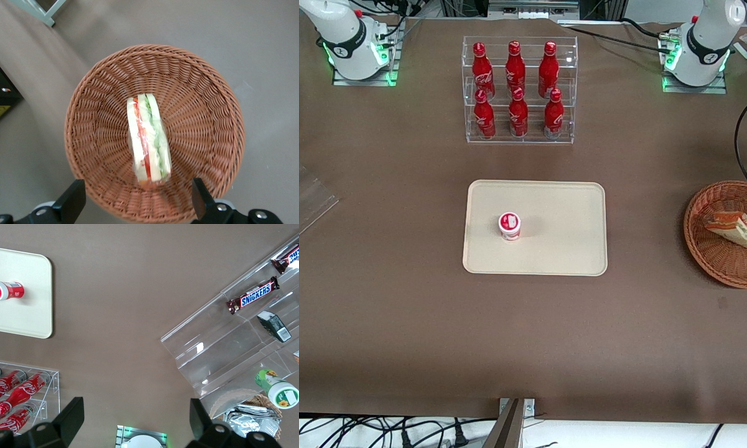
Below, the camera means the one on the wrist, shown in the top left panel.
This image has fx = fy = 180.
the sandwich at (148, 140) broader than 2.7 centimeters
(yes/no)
yes
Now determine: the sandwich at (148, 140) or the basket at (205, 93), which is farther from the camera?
the basket
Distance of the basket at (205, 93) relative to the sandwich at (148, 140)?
13.4 centimeters
